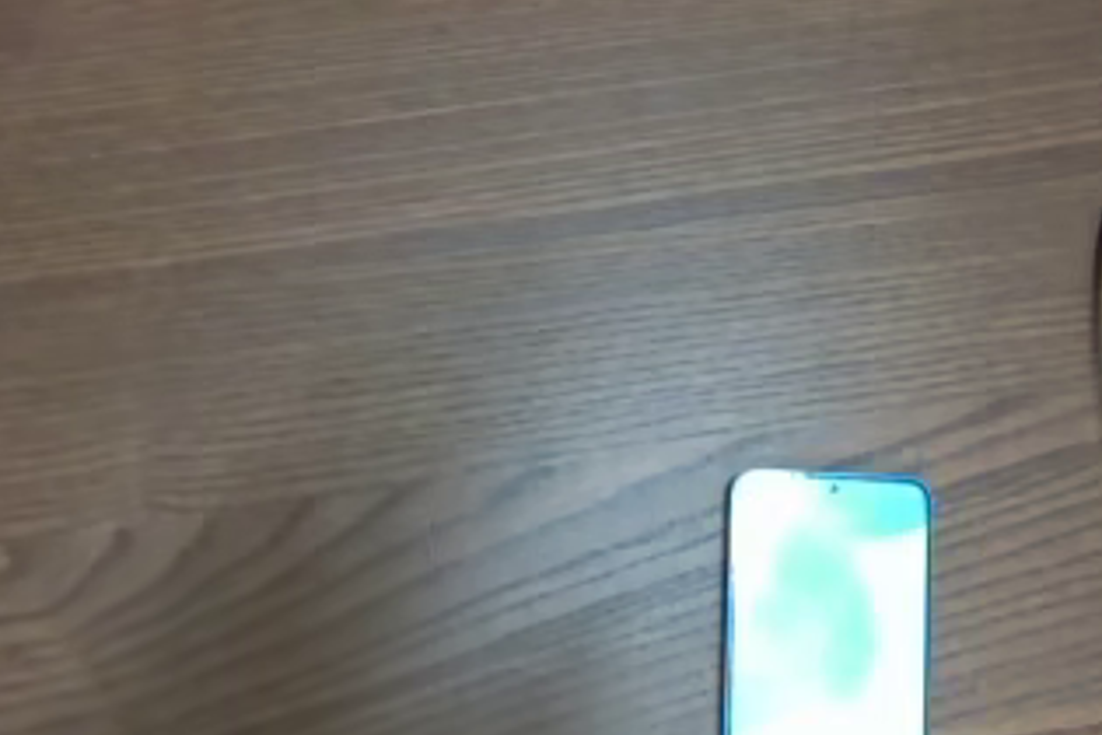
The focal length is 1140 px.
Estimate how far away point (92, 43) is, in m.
0.403
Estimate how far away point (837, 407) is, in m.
0.430
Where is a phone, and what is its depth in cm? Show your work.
Pixel: (827, 705)
Edges: (725, 692), (924, 695)
Size in pixels = √((924 − 725)² + (695 − 692)²) = 199 px
Actual size ≈ 7.4 cm
Distance = focal length × actual size / size in pixels = 1140 × 7.4 / 199 = 42.4 cm
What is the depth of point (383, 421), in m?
0.406
